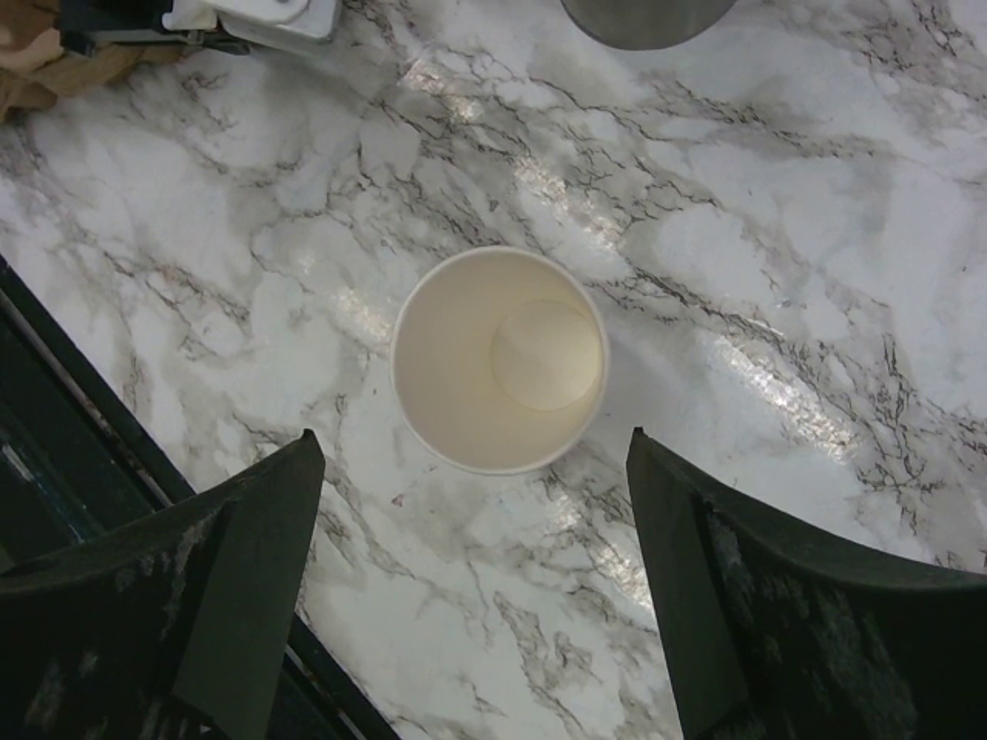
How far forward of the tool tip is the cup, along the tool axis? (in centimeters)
roughly 15.6 cm
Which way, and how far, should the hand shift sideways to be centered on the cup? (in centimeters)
0.8 cm right
